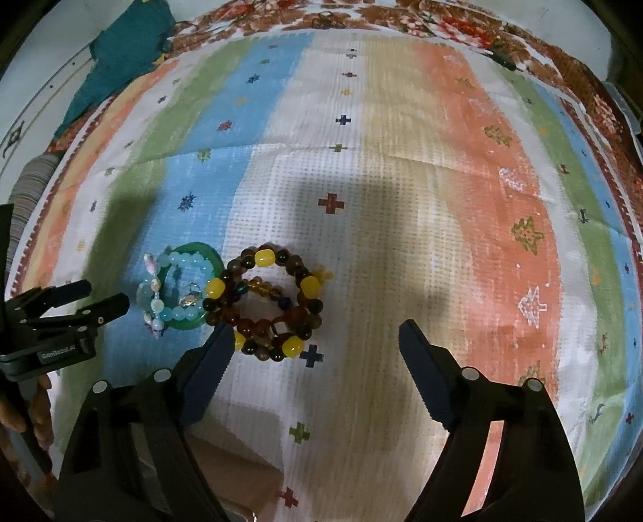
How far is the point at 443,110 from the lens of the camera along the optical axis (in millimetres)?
230

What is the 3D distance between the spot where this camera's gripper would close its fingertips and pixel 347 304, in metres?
0.042

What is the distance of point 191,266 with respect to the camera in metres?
0.188

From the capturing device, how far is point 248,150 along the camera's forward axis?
0.222 meters

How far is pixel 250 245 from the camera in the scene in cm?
18.7

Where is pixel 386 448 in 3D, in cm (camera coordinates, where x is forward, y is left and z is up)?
(12.8, -4.4, -12.6)

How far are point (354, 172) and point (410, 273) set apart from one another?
0.315 ft

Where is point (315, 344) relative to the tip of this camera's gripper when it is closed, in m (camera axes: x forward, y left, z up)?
(0.031, 0.004, -0.018)

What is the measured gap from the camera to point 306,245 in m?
0.182

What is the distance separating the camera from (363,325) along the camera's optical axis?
0.161 meters

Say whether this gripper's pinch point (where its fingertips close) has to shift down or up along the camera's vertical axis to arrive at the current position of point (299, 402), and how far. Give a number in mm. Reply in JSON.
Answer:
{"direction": "down", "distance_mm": 57}

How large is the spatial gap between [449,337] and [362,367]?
2.59 inches

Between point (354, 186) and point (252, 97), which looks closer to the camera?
point (354, 186)

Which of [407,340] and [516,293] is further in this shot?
[516,293]

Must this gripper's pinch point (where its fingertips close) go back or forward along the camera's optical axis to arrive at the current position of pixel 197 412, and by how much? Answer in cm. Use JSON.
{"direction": "back", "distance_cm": 6.5}

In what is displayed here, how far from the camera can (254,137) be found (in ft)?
0.757

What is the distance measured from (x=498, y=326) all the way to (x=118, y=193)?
16.86 inches

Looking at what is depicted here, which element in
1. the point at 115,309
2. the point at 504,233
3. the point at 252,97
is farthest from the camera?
the point at 252,97

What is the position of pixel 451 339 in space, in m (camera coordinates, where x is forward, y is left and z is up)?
(0.152, -0.093, -0.055)

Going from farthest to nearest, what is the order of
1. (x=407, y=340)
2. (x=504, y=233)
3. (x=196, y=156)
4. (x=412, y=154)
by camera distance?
(x=196, y=156) → (x=412, y=154) → (x=504, y=233) → (x=407, y=340)

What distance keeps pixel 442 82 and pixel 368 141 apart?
0.660 ft

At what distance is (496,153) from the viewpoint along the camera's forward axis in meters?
0.204

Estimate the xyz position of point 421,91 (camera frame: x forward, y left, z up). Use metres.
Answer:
(0.246, -0.131, 0.223)

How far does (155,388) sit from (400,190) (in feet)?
0.668

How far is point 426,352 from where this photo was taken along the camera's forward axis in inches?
3.26

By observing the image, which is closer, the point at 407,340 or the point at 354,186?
the point at 407,340

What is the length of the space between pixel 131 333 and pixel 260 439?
14.8cm
